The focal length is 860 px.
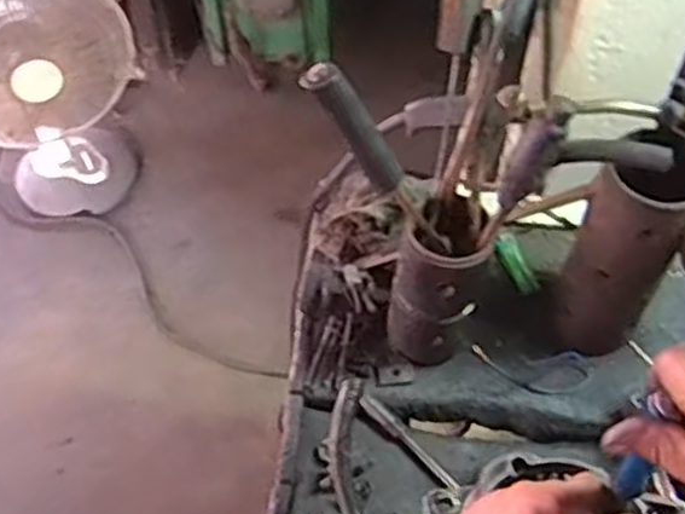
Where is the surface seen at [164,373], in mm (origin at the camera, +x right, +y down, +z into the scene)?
(-376, 247, 1804)

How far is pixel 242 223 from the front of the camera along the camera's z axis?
2186mm

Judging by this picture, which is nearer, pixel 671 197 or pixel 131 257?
pixel 671 197

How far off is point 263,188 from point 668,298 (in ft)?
4.922

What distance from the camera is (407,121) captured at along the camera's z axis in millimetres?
809

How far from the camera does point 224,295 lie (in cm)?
202.4

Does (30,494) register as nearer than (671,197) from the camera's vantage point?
No

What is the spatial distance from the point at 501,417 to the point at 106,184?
5.097 feet

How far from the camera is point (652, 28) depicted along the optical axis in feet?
3.138

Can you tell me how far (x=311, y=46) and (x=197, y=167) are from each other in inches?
17.31

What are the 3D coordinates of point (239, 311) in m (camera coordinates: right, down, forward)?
(-0.241, 0.129, 1.999)

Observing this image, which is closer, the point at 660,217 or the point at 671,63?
the point at 660,217

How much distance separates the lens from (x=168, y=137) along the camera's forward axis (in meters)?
2.339

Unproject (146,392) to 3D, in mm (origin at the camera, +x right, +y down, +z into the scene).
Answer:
(-407, 282, 1768)

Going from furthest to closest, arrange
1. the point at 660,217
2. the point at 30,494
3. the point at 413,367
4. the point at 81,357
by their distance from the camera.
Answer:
the point at 81,357 > the point at 30,494 > the point at 413,367 > the point at 660,217

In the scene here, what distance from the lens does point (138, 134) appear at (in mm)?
2329

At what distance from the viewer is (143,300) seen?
1.970m

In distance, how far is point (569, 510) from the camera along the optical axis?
536 millimetres

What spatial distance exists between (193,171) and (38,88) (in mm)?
566

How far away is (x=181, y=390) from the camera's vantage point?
5.810ft

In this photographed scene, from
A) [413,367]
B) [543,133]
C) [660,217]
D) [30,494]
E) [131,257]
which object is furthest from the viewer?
[131,257]

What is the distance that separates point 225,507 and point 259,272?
62.1 cm

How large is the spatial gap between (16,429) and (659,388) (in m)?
1.540
